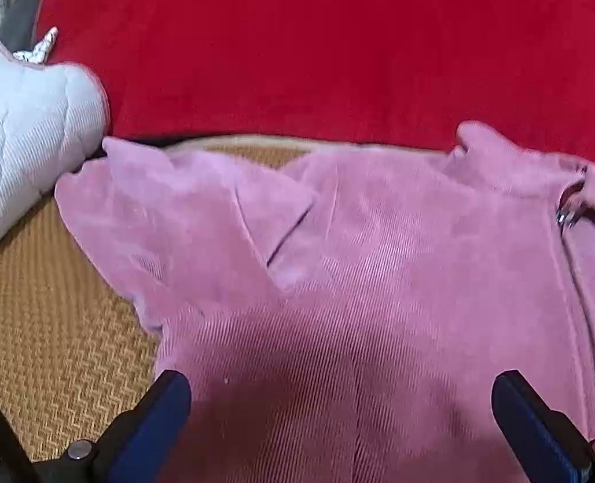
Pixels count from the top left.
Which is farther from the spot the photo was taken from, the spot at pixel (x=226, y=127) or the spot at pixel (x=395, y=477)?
spot at pixel (x=226, y=127)
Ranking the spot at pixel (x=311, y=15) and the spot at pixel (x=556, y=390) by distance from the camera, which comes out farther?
spot at pixel (x=311, y=15)
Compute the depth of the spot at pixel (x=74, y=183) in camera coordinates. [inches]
11.6
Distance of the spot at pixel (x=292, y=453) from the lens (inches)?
5.1
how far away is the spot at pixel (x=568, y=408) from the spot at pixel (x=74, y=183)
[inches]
16.4
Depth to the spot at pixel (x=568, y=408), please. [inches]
4.9
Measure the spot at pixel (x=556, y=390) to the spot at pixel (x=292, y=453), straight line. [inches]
5.4
